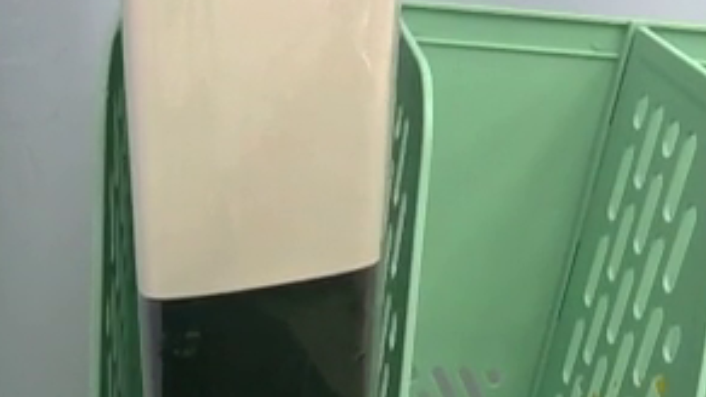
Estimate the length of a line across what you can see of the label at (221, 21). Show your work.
Real size ≈ 2.3 cm
Edge pixels: (124, 21), (395, 21)
Size in the image = 395 - 124 = 271 px
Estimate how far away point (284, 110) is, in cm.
8.0
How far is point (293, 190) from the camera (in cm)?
8.3
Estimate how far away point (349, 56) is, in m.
0.081
